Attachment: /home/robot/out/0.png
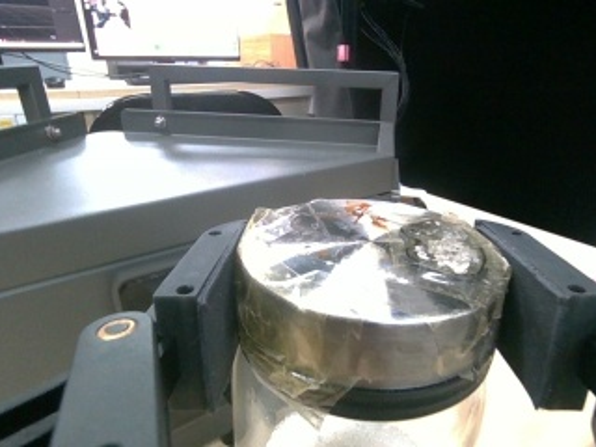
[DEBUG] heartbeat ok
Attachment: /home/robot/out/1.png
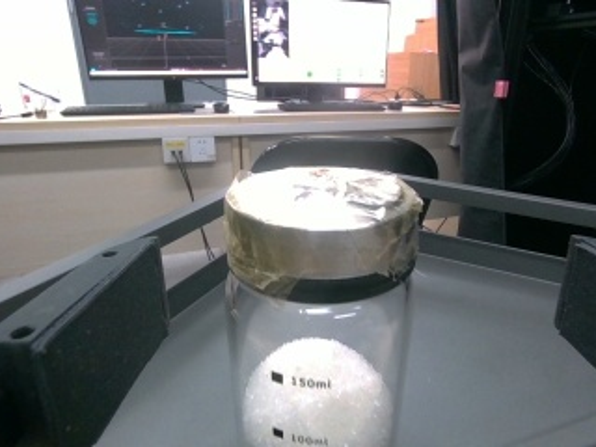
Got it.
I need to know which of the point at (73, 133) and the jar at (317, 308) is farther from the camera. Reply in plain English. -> It would be the point at (73, 133).
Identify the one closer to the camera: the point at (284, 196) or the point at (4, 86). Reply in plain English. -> Should be the point at (284, 196).
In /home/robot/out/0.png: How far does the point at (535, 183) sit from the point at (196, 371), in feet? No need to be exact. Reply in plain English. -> Roughly 5 feet in a straight line.
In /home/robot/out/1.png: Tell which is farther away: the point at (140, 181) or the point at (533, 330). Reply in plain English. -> The point at (140, 181) is deeper.
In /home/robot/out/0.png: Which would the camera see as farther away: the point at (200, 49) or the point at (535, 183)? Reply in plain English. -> It's the point at (200, 49).
